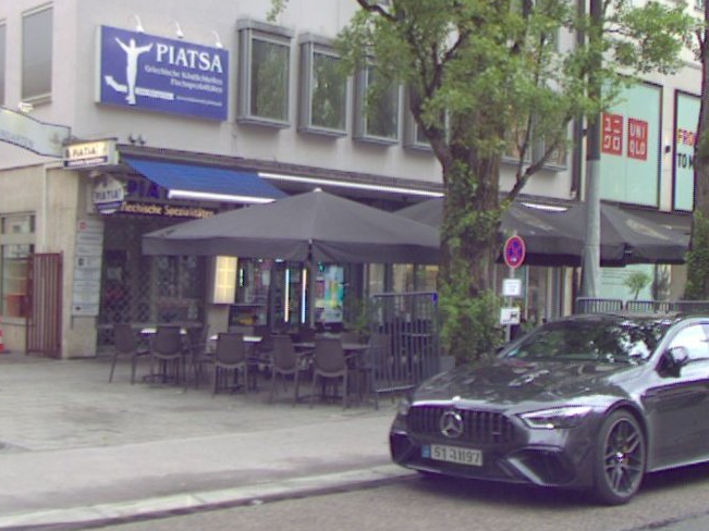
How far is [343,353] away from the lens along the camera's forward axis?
1343 centimetres

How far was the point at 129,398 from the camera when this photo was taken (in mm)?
13769

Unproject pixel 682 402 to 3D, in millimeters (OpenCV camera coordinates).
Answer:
(2649, 1082, 9136)

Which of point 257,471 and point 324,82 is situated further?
point 324,82

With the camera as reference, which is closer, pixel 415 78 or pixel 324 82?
pixel 415 78

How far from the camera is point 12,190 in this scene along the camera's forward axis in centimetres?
2063

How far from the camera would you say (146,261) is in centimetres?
2047

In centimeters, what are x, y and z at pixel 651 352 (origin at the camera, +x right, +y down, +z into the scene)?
(249, 71, 944)

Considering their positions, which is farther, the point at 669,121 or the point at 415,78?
the point at 669,121

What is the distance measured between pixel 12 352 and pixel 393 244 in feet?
27.7

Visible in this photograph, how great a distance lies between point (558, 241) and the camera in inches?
730

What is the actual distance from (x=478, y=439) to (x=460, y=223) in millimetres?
7334

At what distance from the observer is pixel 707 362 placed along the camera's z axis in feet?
31.1

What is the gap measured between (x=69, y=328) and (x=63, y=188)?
8.04ft

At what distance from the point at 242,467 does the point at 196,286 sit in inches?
491

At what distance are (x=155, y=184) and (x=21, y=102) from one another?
2.98 m

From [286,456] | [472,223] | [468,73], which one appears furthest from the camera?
[472,223]

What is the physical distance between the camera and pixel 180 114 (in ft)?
68.1

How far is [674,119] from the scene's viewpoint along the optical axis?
112 ft

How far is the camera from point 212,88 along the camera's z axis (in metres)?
21.1

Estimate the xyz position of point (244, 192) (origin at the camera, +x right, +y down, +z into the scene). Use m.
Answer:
(-1.90, -1.21, 18.31)

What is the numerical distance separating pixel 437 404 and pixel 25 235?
1364 cm

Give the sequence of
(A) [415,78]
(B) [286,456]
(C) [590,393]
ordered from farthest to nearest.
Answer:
(A) [415,78] → (B) [286,456] → (C) [590,393]
